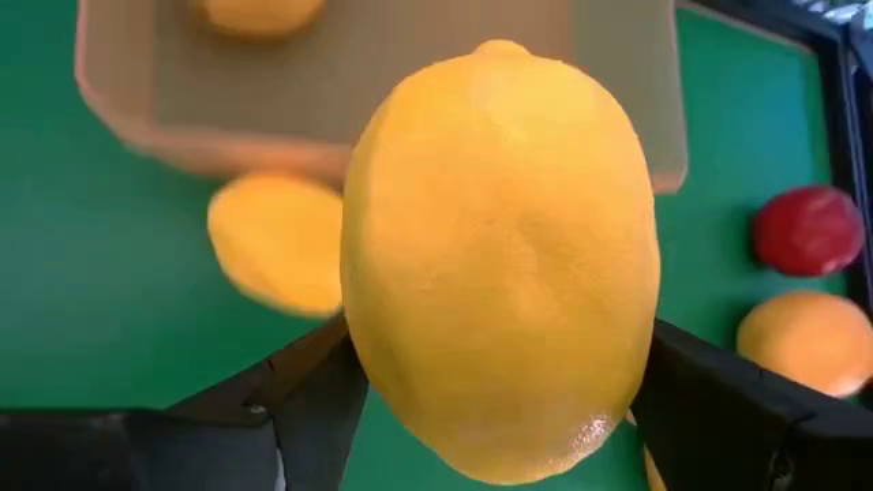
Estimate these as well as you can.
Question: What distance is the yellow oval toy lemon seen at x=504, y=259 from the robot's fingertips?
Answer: The yellow oval toy lemon seen at x=504, y=259 is 41 millimeters away.

